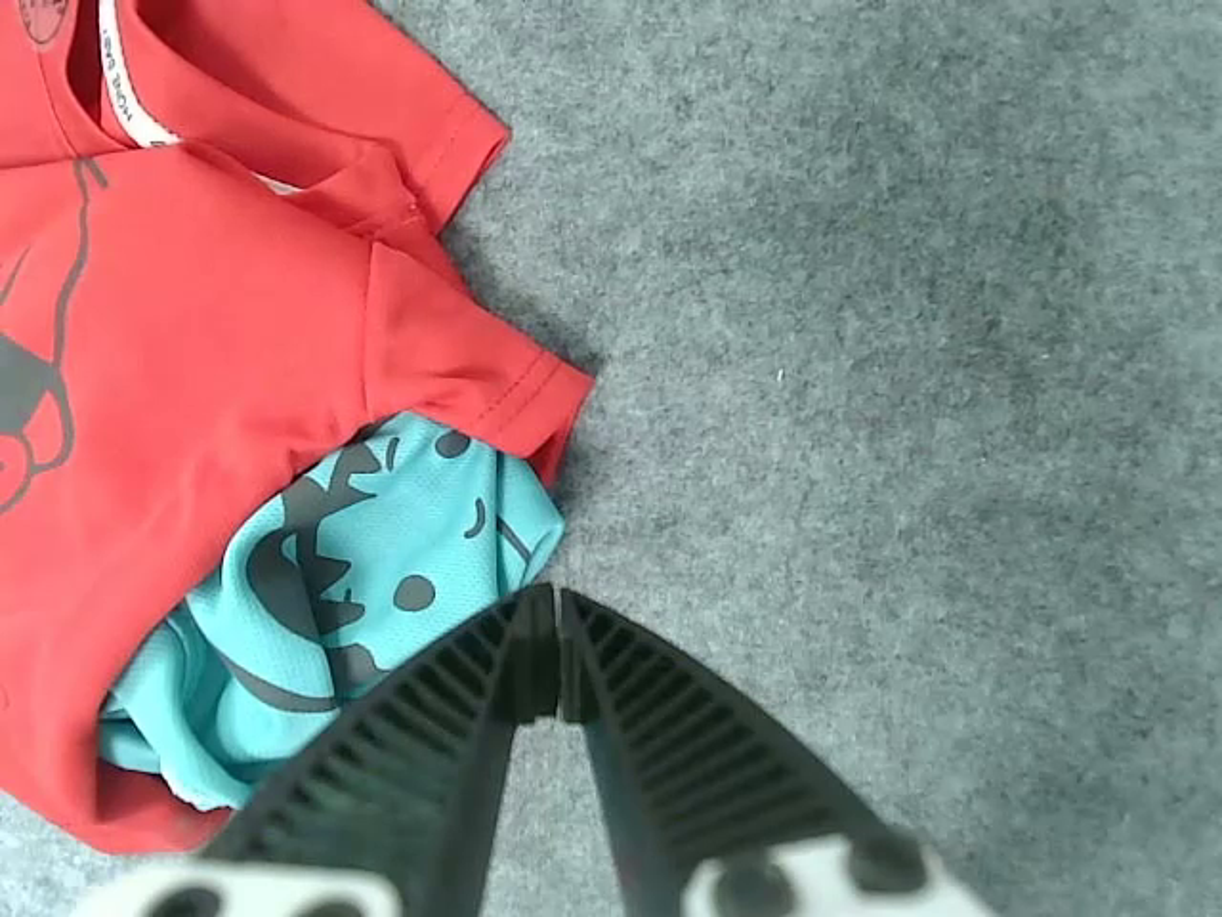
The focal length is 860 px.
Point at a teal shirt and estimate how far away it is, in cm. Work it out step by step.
Pixel: (363, 593)
Endpoints: (114, 763), (508, 455)
Apparent size = √((508 - 114)² + (763 - 455)²) = 500 px
Physical size ≈ 12.4 cm
Depth = focal length × physical size / apparent size = 860 × 12.4 / 500 = 21.3 cm
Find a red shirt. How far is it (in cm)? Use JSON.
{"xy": [189, 383], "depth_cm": 21.2}
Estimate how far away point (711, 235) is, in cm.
24.4
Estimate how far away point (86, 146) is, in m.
0.235
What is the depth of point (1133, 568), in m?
0.246
